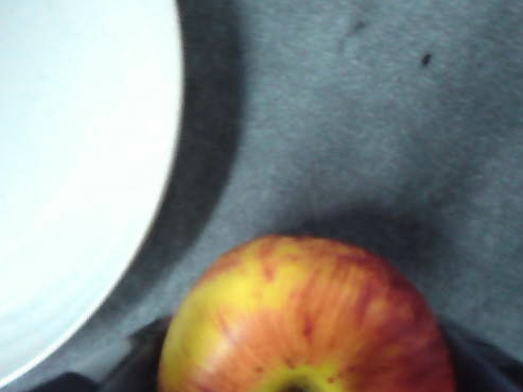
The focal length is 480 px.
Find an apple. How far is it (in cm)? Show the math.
Position in the image: (302, 345)
Edge pixels: (160, 363), (450, 363)
Span in the image = 450 - 160 = 290 px
Actual span: about 6.2 cm
Depth = focal length * actual span / span in the image = 480 * 6.2 / 290 = 10.3 cm
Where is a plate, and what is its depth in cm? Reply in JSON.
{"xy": [71, 67], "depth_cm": 16.2}
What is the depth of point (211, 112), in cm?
16.3
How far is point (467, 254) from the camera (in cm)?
15.7
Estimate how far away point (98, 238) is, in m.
0.16
